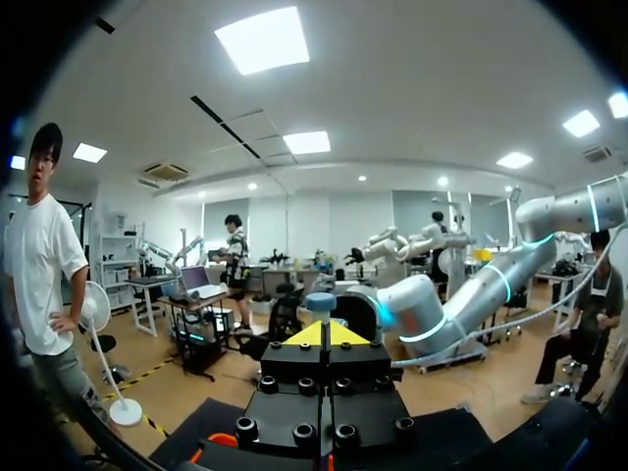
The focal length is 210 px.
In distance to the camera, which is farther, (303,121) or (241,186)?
(241,186)

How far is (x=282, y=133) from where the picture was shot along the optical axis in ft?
7.921

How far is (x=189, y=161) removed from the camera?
8.921 feet

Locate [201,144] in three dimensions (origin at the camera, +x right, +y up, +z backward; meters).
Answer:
(-1.709, 1.410, -2.296)

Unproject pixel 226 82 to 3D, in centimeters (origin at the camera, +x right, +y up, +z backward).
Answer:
(-86.7, 144.4, -126.9)

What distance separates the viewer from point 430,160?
3194mm

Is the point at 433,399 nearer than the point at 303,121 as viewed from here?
Yes

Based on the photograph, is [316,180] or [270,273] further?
[316,180]

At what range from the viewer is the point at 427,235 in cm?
131.9

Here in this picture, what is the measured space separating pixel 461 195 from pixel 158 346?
7096 mm

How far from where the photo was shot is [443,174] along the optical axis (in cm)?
351.8

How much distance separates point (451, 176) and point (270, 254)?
4.479 meters

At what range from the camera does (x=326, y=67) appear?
1263 millimetres

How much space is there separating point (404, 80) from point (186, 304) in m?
2.693

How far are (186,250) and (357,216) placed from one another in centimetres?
369.9

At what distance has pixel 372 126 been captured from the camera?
89.85 inches

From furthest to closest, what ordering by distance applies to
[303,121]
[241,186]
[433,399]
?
[241,186] > [303,121] > [433,399]

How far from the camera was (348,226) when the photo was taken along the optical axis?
4.873 meters

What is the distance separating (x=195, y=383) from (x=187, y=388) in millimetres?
106

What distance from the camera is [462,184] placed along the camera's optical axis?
403.0 cm

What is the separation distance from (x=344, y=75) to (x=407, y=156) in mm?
2181

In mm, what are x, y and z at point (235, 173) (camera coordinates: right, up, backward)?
(-1693, 1379, -3545)

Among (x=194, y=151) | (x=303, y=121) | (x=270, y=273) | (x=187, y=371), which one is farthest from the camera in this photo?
(x=270, y=273)
